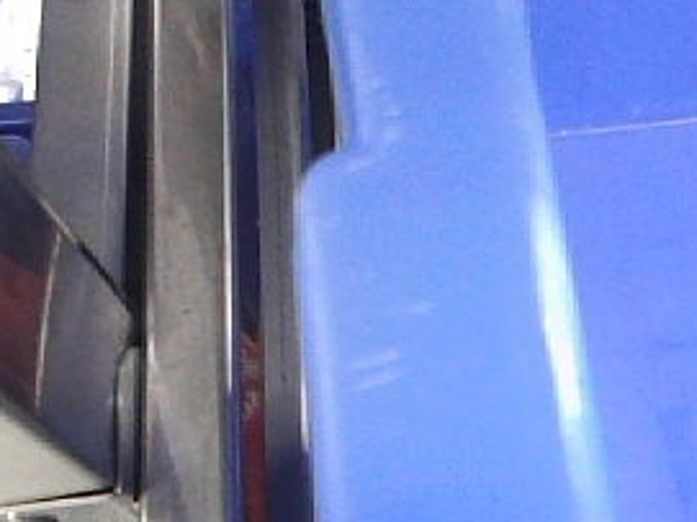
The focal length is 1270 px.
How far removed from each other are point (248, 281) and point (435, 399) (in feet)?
0.881

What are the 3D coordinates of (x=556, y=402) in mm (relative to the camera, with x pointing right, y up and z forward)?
(14, -9, 84)

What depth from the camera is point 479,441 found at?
0.083 m

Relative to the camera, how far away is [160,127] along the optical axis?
1.224ft

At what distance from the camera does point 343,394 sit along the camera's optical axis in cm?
8.4

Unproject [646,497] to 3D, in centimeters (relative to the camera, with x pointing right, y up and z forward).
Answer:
(6.3, -5.1, 26.5)

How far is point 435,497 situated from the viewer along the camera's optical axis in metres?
0.082

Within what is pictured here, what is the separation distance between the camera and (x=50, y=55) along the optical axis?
0.382 metres

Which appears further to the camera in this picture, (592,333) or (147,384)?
(147,384)

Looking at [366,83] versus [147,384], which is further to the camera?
[147,384]

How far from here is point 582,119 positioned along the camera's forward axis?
30.0cm

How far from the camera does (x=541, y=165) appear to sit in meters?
0.089

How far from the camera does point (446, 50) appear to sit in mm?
94

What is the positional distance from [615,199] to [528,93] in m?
0.207

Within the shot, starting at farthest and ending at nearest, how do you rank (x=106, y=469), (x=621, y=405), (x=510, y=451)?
(x=106, y=469), (x=621, y=405), (x=510, y=451)

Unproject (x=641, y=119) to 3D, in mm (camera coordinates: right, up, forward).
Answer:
(69, 33, 296)

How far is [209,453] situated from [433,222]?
25.3cm

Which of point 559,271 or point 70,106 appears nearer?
point 559,271

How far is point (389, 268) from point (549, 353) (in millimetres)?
12

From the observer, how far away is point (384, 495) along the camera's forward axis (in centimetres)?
8.2

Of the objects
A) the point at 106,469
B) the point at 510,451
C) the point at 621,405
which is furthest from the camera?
the point at 106,469
